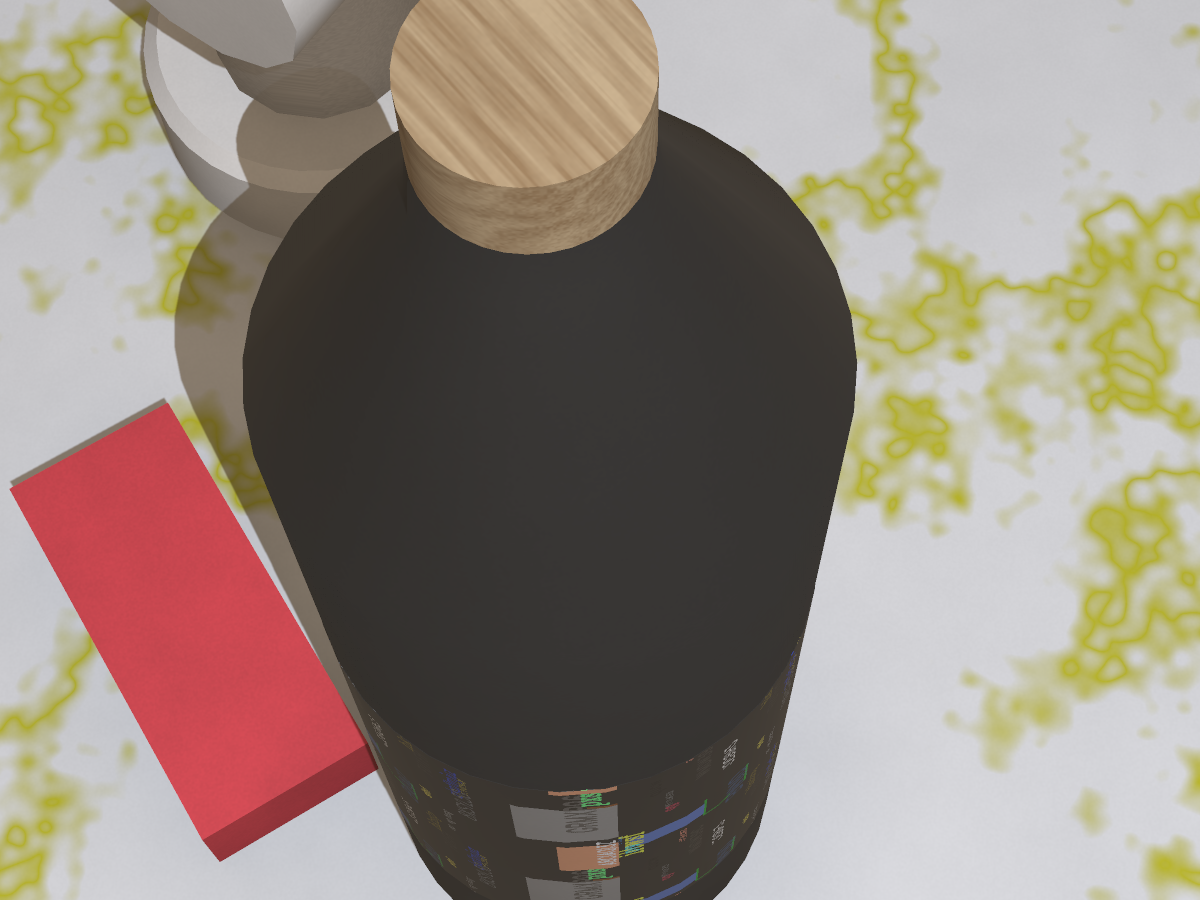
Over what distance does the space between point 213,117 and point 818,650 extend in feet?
0.655

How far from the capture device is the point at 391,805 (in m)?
0.540

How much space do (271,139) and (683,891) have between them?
0.213m

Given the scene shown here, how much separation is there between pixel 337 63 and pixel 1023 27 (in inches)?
7.53

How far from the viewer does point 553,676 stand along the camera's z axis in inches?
12.60

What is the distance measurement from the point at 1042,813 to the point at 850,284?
0.144m

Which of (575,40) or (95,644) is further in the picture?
(95,644)

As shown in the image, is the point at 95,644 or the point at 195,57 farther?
the point at 195,57

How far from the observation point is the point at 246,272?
59.3cm

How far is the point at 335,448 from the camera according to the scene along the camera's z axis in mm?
303

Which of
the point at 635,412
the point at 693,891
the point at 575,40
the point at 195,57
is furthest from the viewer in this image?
the point at 195,57

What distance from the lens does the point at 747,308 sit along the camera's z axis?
0.296 metres

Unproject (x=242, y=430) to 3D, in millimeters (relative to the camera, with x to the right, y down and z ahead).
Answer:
(-90, -5, 576)

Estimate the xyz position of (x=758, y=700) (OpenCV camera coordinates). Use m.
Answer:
(0.027, 0.042, 0.385)

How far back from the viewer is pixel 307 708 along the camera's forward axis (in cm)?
52.4

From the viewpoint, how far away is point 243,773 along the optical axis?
1.702ft

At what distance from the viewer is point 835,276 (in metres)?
0.330
